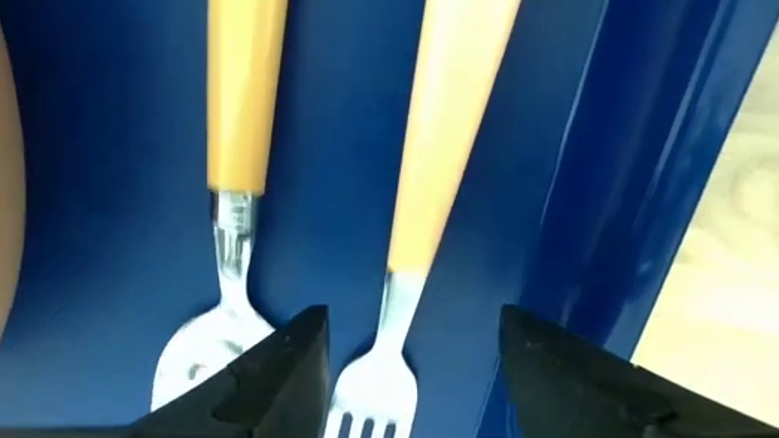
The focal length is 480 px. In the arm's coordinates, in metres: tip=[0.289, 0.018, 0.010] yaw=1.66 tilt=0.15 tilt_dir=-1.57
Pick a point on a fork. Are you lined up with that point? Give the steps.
Fork: pixel (471, 6)
Spot straight below the gripper: (427, 294)
Error right in the picture ≈ 0.007 m
Error up in the picture ≈ 0.069 m
Picture right, in the arm's axes = (cos(yaw), sin(yaw)) = (cos(1.66), sin(1.66)) = (-0.089, 0.996)
Picture up, in the arm's axes = (-sin(yaw), cos(yaw)) = (-0.996, -0.089)
Move = error right · picture right + error up · picture up = 0.007 · (-0.089, 0.996) + 0.069 · (-0.996, -0.089) = (-0.069, 0.001) m
Goal = tip + move = (0.289, 0.018) + (-0.069, 0.001) = (0.220, 0.019) m
Distance to move = √((-0.069)² + 0.001²) = 0.069 m
Lined up (within 0.02 m)? 0.069 ≥ 0.02, so no
